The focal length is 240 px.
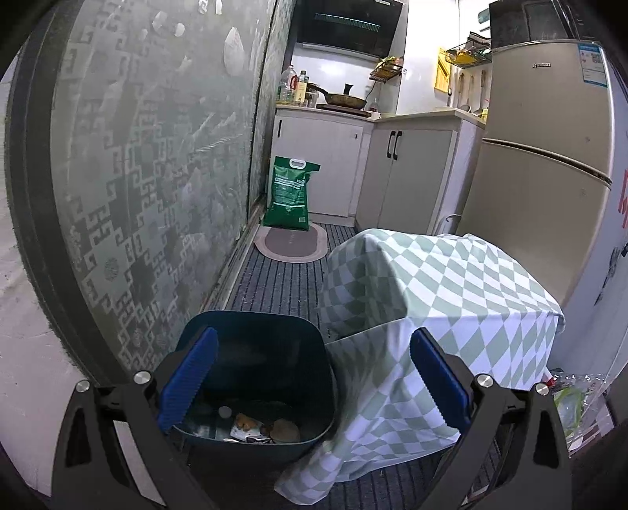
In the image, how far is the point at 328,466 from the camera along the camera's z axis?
19.1cm

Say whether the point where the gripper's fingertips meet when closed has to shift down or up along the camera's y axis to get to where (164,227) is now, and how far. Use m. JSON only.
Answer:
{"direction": "up", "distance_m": 0.089}

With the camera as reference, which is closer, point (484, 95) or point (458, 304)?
point (458, 304)

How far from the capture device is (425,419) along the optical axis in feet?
0.614

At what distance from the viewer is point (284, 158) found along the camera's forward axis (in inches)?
52.92

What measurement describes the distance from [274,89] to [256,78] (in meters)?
0.712

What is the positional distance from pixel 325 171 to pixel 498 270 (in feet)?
4.141

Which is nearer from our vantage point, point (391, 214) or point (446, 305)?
point (446, 305)

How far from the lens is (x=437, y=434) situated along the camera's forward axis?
0.192 m

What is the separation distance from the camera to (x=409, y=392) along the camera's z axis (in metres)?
0.186

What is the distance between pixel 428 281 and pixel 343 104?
1576 millimetres

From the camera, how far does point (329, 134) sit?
128.6 centimetres

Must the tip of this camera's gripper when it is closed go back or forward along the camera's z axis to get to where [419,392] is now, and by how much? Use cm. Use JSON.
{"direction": "forward", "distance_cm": 5.4}

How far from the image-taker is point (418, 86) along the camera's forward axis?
1110 mm

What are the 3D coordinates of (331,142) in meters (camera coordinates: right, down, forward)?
(0.119, -0.696, 1.313)

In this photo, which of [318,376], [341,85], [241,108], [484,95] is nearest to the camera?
[318,376]

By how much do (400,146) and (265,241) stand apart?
2.591ft

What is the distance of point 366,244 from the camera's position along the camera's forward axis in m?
0.297

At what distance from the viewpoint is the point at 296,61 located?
1.393 meters

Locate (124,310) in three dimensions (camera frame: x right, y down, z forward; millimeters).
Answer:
(-248, 67, 243)

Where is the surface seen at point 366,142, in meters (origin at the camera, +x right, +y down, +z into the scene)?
(0.329, -0.713, 1.309)

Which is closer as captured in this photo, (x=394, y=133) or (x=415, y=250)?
(x=415, y=250)

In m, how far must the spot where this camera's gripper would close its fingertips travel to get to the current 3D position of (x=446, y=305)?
0.138

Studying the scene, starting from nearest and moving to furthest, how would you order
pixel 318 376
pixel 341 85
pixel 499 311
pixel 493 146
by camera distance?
pixel 499 311
pixel 318 376
pixel 493 146
pixel 341 85

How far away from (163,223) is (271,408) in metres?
0.453

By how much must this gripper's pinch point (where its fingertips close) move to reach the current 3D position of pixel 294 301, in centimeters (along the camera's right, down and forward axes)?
(-6.1, 11.4, 73.4)

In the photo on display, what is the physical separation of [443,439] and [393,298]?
0.198 metres
